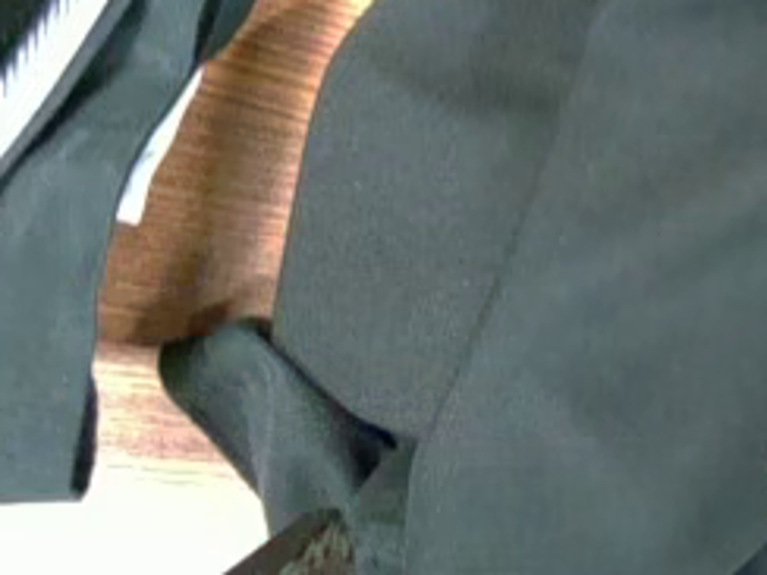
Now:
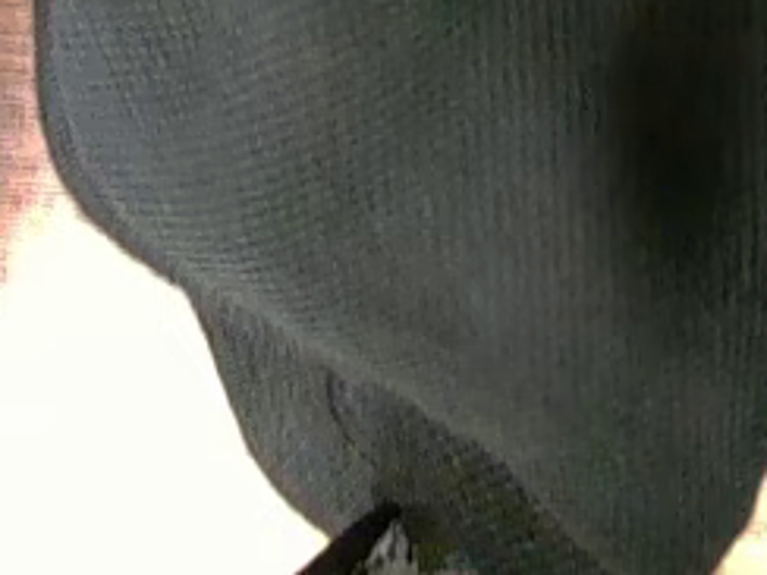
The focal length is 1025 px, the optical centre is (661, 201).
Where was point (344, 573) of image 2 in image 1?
on the gripper
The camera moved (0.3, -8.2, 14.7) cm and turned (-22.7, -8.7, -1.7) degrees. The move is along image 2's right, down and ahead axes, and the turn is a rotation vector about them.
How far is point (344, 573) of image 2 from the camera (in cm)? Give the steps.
In image 1: it moves with the camera, so can't triangulate
Depth by eye ~ 7.8 cm
